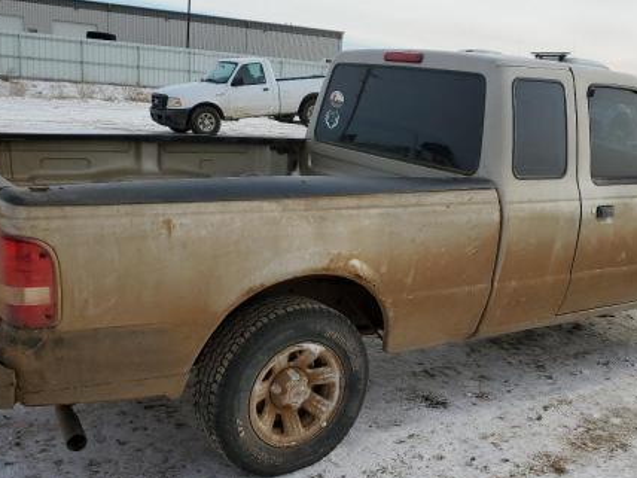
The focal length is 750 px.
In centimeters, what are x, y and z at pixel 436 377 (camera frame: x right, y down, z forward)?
(75, 87, 468)

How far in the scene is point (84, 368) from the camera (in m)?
2.85

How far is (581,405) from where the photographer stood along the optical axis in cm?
439

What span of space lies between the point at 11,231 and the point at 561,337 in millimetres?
4209

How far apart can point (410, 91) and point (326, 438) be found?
202 centimetres

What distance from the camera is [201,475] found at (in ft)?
11.3

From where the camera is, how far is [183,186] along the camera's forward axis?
2969mm

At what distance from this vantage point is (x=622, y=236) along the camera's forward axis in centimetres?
433

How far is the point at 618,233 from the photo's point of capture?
4.31 meters

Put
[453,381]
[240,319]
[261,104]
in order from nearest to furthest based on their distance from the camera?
[240,319] → [453,381] → [261,104]

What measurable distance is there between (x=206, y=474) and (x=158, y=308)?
38.7 inches

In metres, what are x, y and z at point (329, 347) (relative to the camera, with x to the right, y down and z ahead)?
(0.05, 0.49, 3.39)

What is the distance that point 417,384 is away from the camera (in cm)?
455

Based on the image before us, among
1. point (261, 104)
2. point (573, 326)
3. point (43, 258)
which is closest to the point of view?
point (43, 258)

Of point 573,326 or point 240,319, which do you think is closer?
point 240,319

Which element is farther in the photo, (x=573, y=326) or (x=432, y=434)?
(x=573, y=326)

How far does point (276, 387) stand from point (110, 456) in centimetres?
89

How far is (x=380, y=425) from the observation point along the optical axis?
13.2 feet

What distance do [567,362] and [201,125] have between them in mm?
13611

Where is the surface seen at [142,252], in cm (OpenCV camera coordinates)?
(-64, 5, 281)

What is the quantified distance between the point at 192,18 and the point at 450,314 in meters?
54.4

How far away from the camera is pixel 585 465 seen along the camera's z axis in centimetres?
367

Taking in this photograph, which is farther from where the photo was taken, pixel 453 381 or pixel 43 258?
pixel 453 381
